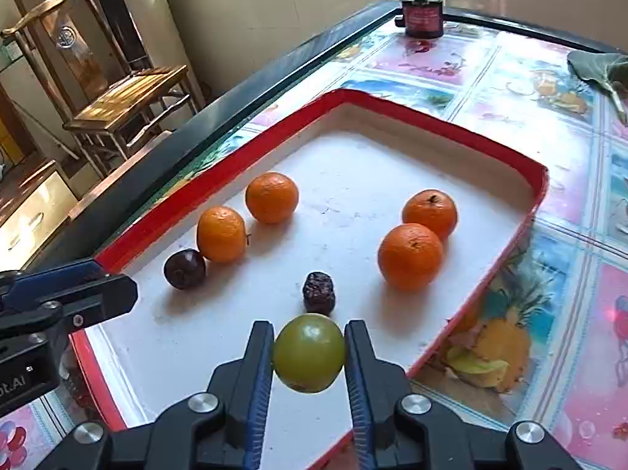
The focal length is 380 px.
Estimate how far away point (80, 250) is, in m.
0.281
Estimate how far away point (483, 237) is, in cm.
21.4
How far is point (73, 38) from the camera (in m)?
1.114
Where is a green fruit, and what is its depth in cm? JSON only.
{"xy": [308, 350], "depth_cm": 10.5}
